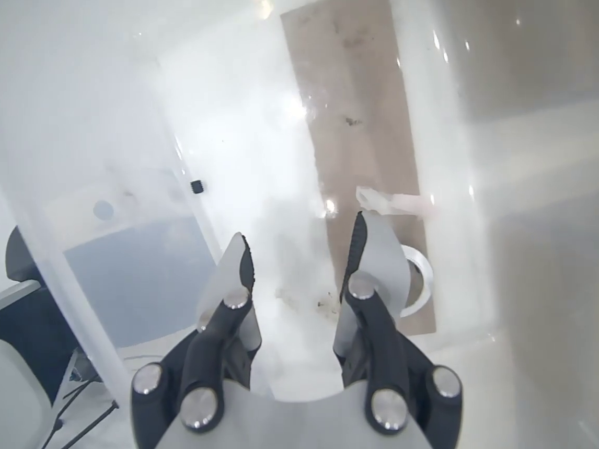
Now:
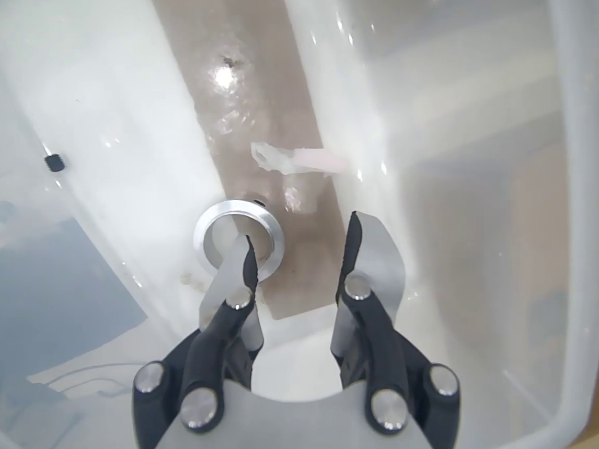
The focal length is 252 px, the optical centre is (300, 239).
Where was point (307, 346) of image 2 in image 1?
hidden
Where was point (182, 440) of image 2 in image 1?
on the gripper
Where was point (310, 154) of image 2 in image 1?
[407, 199]
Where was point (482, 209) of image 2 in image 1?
[568, 264]
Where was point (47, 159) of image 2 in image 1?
[192, 183]
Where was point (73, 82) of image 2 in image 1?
[219, 126]
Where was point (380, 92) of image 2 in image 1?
[478, 151]
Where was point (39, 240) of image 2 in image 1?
[166, 245]
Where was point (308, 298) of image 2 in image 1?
hidden
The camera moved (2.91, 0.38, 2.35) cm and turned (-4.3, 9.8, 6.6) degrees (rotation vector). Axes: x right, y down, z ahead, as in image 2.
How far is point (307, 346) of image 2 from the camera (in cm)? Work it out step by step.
In image 1: hidden, so can't triangulate
Depth by eye ≈ 18.0 cm
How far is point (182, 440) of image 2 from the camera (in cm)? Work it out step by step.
In image 1: it moves with the camera, so can't triangulate
Depth by eye ≈ 5.2 cm
